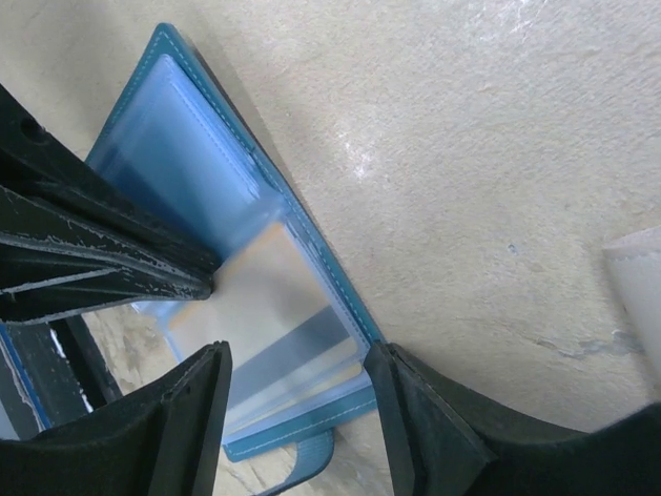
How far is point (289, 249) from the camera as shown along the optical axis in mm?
171

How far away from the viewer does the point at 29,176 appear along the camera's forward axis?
0.138 meters

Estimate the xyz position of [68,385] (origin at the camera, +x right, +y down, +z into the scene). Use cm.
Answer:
(-16.7, 8.7, 27.9)

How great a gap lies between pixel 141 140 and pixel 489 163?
0.451 ft

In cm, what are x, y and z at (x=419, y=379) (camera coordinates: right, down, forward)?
(2.0, 3.0, 10.3)

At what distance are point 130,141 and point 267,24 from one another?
0.078 meters

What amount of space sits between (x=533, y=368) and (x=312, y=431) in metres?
0.090

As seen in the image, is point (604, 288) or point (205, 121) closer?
point (604, 288)

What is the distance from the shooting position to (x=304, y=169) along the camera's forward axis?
0.161 meters

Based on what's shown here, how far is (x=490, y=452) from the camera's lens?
5.9 centimetres

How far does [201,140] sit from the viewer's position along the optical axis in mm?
169

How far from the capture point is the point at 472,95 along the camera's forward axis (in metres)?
0.129

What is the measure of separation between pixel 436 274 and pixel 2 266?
0.487 feet

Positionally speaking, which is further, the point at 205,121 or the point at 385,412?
the point at 205,121

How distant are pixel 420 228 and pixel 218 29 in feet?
0.347

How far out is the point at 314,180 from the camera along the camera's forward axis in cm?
16.0

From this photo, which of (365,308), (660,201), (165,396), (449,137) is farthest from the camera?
(365,308)

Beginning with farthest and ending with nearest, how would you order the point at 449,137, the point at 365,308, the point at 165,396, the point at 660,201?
1. the point at 365,308
2. the point at 449,137
3. the point at 660,201
4. the point at 165,396

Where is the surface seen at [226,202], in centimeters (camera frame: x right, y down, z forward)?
(-4.0, -1.7, 17.3)

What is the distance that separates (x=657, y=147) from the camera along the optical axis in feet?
0.363

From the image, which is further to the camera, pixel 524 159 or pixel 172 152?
pixel 172 152

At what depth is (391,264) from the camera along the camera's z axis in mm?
151

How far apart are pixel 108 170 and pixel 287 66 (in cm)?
10.1
